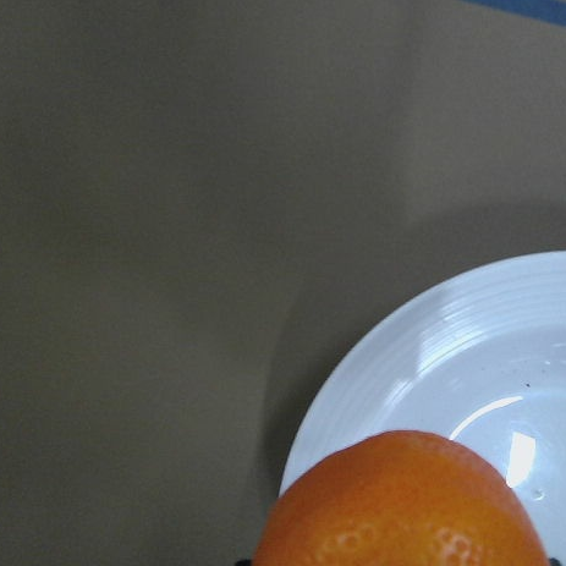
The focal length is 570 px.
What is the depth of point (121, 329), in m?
0.243
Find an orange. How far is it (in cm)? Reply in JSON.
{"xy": [405, 498], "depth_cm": 11.8}
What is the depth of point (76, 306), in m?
0.242
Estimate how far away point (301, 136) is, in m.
0.236
